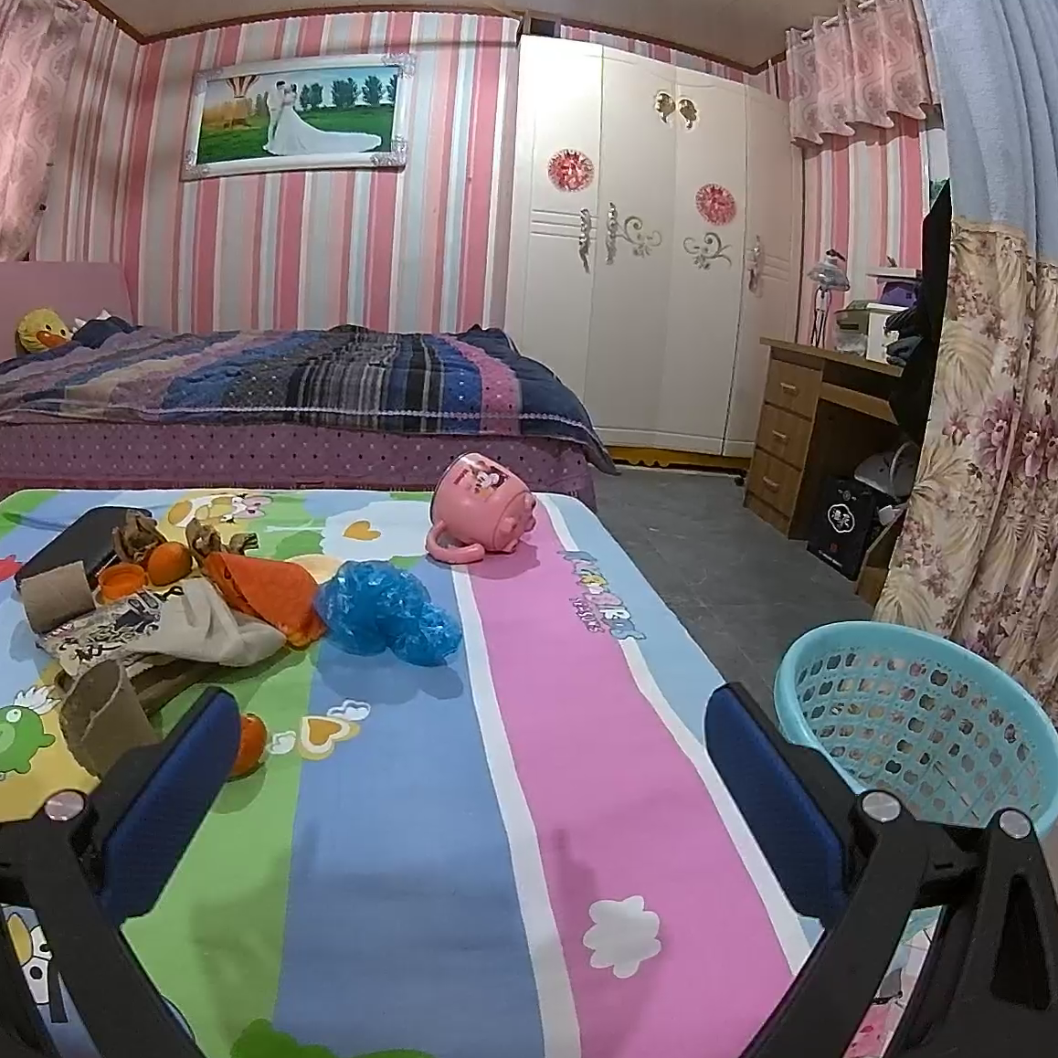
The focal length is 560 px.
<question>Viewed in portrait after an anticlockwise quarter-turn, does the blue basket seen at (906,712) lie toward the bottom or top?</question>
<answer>top</answer>
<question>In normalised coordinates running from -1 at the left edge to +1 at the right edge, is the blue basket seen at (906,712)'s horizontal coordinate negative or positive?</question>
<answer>positive</answer>
